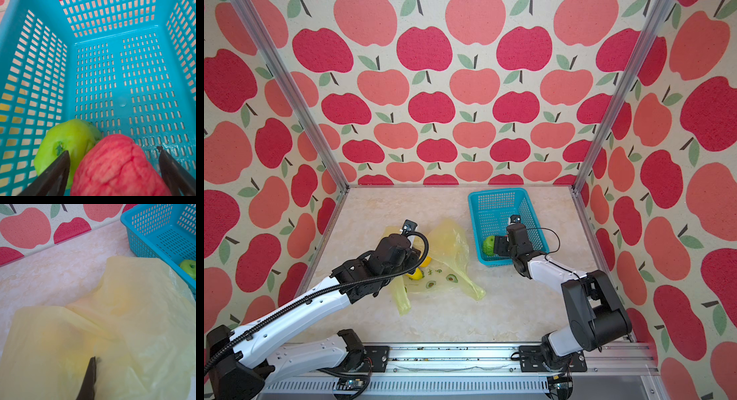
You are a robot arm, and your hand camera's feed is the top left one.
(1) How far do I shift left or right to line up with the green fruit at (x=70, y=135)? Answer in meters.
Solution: Left: 0.042 meters.
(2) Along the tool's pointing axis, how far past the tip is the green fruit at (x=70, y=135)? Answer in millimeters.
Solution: 18 millimeters.
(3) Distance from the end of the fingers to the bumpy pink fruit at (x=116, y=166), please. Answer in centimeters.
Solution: 2.0 centimeters.
